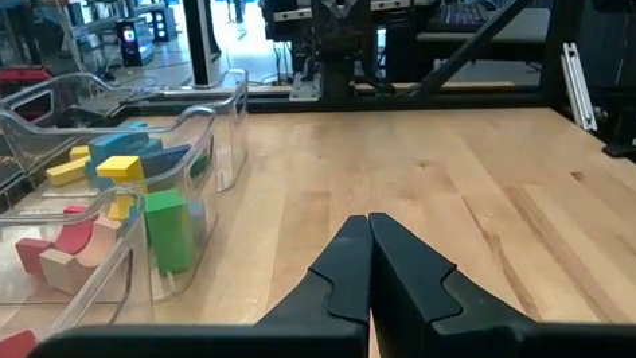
1. What's the distance to pixel (x=346, y=34) from the camera position (inches)? Digits only.
20.6
2. For my depth test, please say which of pixel (x=424, y=22) and pixel (x=199, y=0) is the farther object.
pixel (x=199, y=0)
3. distance from camera to pixel (x=406, y=170) (inches)? Digits only.
20.9
4. Pixel (x=574, y=90) closer than 10 inches to the lens?
no
5. i need the depth for pixel (x=85, y=84)
Give it in inches. Digits only.
25.0
6. How far is pixel (x=546, y=63) from pixel (x=346, y=34) (inches)? Digits only.
15.9
